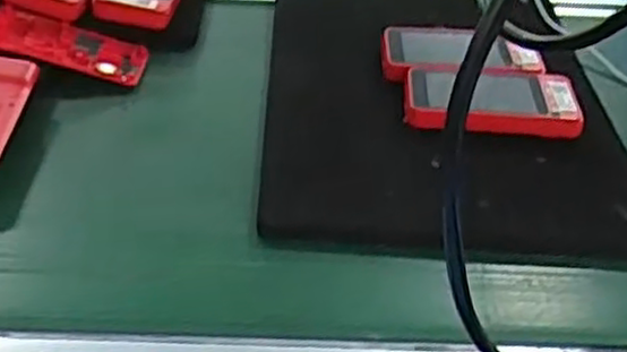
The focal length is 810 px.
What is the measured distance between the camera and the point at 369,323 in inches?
17.14

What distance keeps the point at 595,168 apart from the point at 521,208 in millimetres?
77

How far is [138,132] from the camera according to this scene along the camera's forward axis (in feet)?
1.85

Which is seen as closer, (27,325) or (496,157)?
(27,325)

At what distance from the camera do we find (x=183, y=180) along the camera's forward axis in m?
0.52

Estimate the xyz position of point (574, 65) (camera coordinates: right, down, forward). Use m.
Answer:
(0.213, -0.090, 0.672)

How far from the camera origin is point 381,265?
46.7 cm

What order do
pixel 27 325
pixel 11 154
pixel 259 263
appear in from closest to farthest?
pixel 27 325
pixel 259 263
pixel 11 154

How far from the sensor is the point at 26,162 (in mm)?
525

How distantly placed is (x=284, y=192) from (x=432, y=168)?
101 mm

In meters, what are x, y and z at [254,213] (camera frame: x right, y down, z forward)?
(-0.037, 0.023, 0.499)

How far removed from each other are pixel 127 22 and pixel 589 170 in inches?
14.63

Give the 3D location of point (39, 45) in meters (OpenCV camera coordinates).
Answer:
(-0.208, -0.098, 0.611)

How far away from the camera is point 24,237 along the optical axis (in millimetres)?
473

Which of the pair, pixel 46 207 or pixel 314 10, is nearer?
pixel 46 207

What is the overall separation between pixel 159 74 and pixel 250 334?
28.5cm

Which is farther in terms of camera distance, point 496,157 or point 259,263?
point 496,157

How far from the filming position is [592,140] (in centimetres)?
58.2

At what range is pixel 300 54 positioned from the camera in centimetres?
66.0

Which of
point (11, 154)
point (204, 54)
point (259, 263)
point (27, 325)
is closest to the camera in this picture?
point (27, 325)

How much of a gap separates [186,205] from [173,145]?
6.5 centimetres

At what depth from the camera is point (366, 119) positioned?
1.916 ft

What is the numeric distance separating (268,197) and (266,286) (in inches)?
3.04
